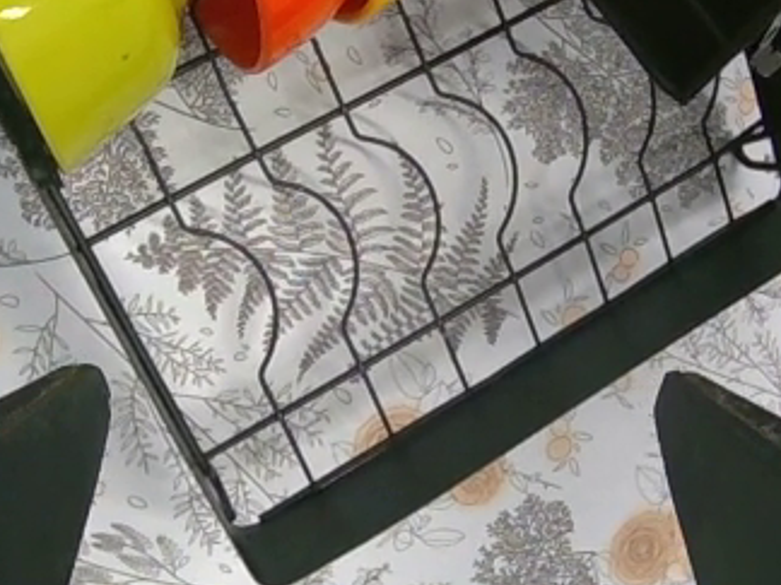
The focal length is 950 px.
Is the dish rack located at x=384, y=275 less than 30 centimetres away from the gripper tips or not?

Yep

